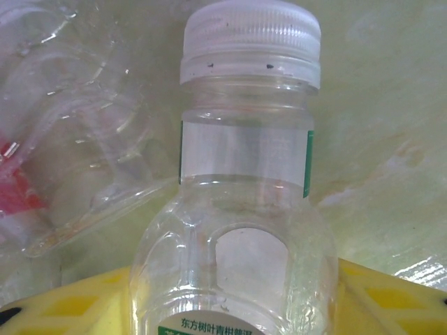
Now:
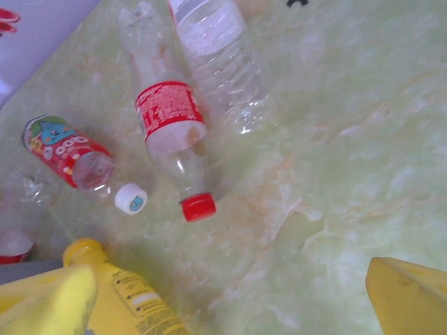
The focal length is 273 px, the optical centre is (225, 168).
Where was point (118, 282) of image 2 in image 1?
out of view
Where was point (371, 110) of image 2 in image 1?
[382, 154]
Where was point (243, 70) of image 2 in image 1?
[94, 59]
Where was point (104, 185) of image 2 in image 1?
out of view
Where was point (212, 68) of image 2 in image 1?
[27, 54]
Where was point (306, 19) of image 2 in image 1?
out of view
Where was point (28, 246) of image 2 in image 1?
out of view
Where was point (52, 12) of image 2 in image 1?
out of view
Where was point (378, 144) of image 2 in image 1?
[399, 226]
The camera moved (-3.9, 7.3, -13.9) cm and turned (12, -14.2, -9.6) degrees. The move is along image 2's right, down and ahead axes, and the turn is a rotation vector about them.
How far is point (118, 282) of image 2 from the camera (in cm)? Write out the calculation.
Match in image 1: out of view, so can't triangulate
Depth by eye ~ 26.8 cm
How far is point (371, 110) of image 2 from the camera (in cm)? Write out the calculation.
Match in image 1: (382, 154)
Lens distortion: small
With the camera's turn undone = (382, 154) rotated by (-12, 14.2, 9.6) degrees = (490, 254)
Disparity in y = 254 - 110 = 144 px
Pixels from centre = 254 - 168 = 86 px
Depth = (focal length * move down - pixels from centre * move ahead) / disparity = (273 * 7.3 - 86 * (-13.9)) / 144 = (1992.9 - (-1195.4)) / 144 = 3188.3 / 144 = 22.1 cm
